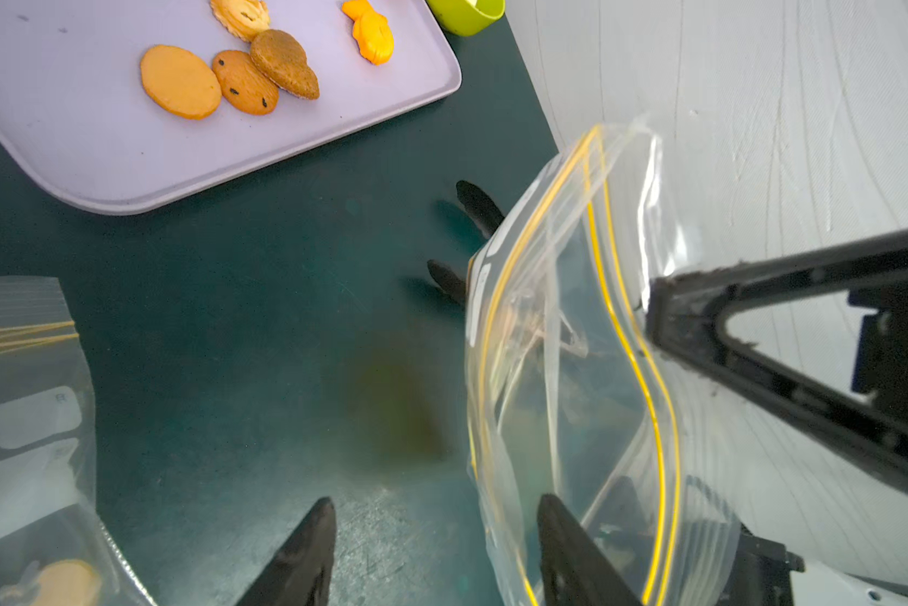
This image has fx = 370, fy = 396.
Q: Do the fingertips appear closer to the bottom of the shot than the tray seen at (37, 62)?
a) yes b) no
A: a
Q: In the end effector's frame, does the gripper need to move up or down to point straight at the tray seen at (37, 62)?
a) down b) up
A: b
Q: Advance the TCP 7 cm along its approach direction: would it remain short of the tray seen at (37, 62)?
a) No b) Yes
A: b
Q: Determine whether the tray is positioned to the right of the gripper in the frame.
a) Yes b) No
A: b
